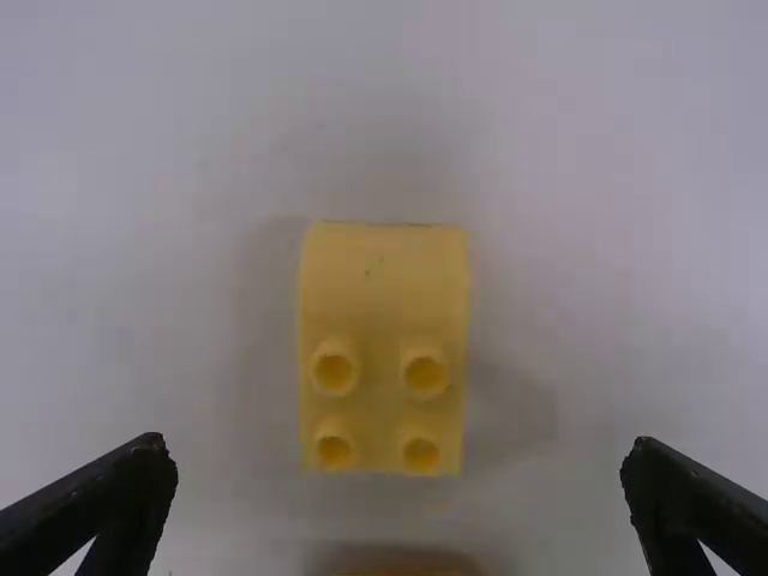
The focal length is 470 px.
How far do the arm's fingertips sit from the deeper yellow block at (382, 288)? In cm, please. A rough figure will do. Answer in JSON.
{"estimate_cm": 4}
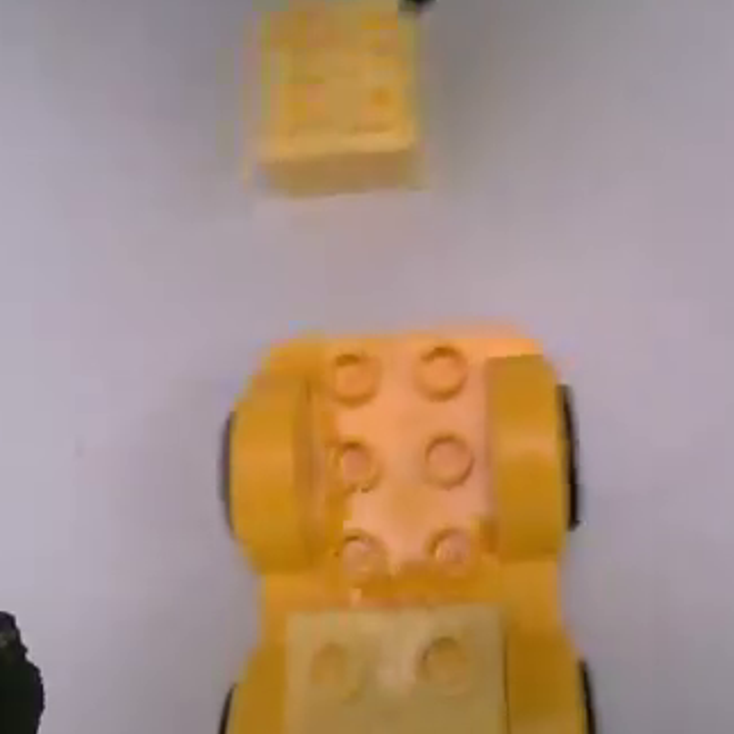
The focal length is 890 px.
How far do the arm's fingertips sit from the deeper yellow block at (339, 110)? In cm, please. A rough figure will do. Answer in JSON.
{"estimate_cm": 12}
